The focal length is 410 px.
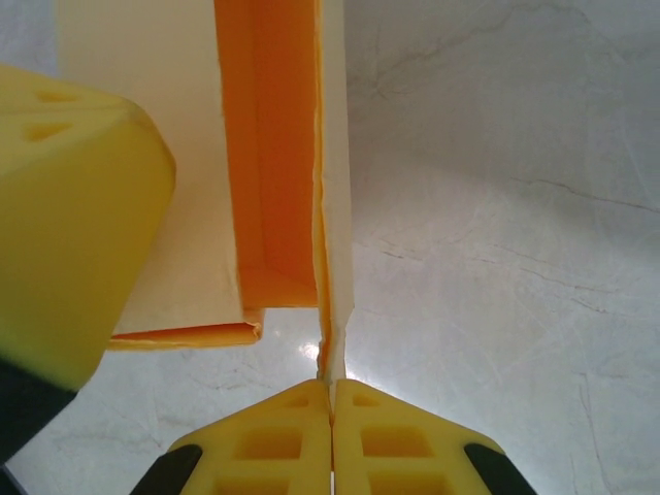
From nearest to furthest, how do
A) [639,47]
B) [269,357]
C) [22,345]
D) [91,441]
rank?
[22,345] → [639,47] → [269,357] → [91,441]

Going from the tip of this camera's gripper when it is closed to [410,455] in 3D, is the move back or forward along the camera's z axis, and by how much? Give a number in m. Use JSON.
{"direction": "back", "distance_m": 0.021}

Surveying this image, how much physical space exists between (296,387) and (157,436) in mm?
217

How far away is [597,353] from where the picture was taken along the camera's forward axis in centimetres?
14.0

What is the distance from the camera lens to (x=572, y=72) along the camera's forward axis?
0.136 meters

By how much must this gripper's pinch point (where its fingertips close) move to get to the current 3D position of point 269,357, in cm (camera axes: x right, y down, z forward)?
(-3.0, 2.0, 11.5)

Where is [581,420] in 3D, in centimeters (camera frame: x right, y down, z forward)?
(9.2, 6.1, 14.4)

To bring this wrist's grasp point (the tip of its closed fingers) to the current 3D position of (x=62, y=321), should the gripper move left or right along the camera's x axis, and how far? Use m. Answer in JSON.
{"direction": "left", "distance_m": 0.036}

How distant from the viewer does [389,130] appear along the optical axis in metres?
0.167

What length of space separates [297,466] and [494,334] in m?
0.119

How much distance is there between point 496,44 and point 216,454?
0.157 metres

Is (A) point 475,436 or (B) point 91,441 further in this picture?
(B) point 91,441

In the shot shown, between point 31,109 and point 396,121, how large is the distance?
0.434 ft

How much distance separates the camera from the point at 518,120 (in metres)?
0.145

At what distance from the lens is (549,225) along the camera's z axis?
143mm

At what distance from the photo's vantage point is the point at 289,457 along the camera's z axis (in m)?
0.070

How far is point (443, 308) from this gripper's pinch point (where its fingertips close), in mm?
85

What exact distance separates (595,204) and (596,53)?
0.050 meters

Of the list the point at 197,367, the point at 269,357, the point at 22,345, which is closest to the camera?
the point at 22,345

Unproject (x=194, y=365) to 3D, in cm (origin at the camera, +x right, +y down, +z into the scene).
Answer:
(-7.6, 6.7, 23.3)

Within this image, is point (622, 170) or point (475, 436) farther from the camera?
point (622, 170)

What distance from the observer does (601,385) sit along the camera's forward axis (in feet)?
0.459

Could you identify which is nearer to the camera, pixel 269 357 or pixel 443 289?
pixel 443 289

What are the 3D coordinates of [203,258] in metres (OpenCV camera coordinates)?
(-0.026, 0.002, 0.086)

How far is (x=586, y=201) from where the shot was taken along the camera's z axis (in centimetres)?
13.7

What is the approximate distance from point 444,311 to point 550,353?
40 millimetres

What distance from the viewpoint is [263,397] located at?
21.1 centimetres
